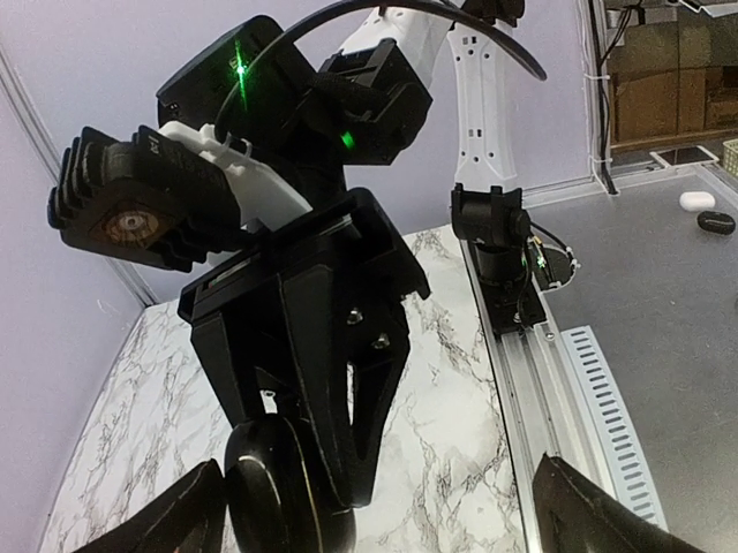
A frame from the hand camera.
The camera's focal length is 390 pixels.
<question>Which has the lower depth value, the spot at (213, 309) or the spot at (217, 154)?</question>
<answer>spot at (217, 154)</answer>
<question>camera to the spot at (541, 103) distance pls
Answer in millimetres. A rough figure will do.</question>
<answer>556</answer>
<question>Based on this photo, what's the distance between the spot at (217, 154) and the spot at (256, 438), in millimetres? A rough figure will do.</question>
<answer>86</answer>
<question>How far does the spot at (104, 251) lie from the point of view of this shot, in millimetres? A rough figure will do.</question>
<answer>95</answer>
